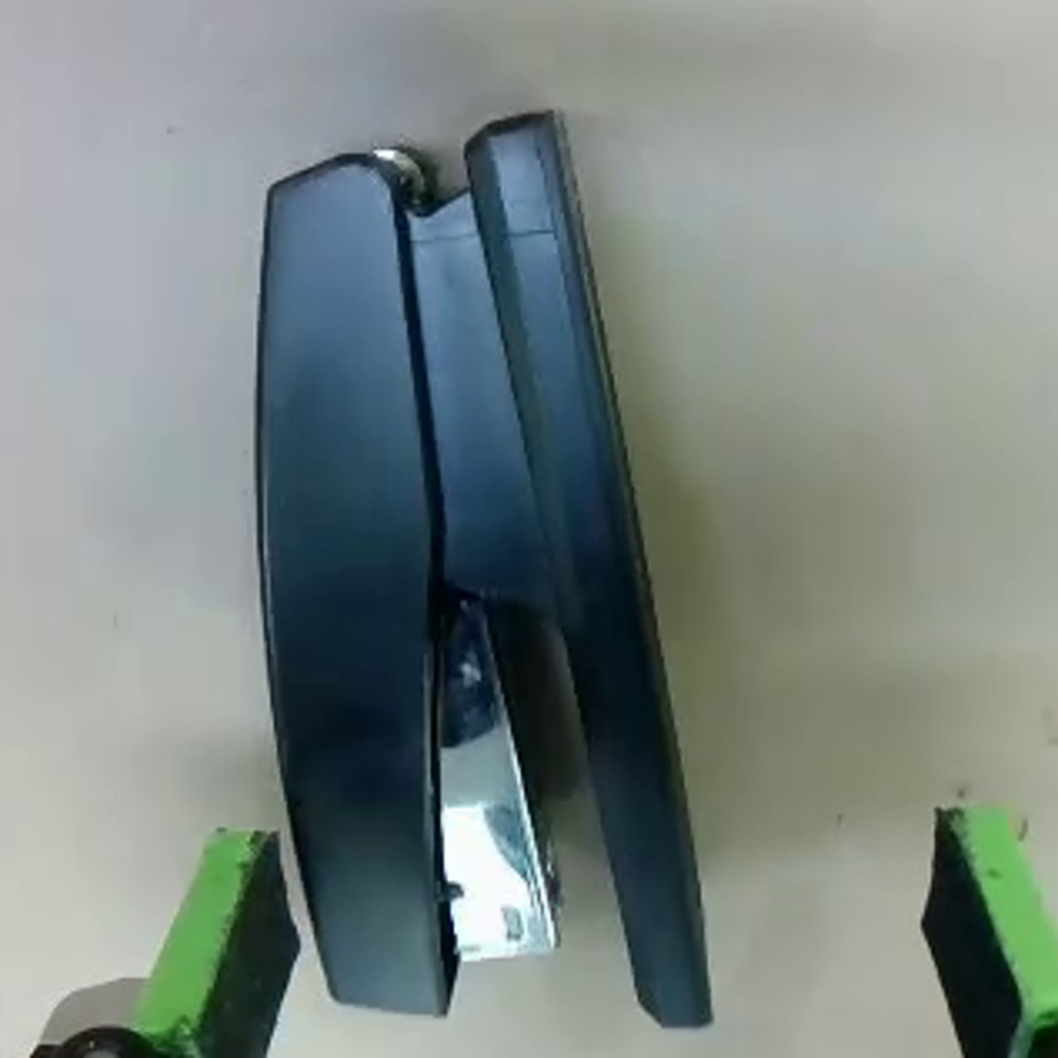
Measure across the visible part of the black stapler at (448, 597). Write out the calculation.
Physical span ~ 4.5 cm
Edge pixels: (268, 627), (643, 565)
Apparent span = sqrt((643 - 268)**2 + (627 - 565)**2) = 380 px
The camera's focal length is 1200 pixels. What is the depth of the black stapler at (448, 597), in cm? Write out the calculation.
Depth = focal length * physical span / apparent span = 1200 * 4.5 / 380 = 14.2 cm
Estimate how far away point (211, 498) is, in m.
0.163
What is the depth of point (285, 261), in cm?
12.7
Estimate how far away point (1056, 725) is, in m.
0.177
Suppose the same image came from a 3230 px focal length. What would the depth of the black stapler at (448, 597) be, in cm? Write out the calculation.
Depth = focal length * physical span / apparent span = 3230 * 4.5 / 380 = 38.2 cm
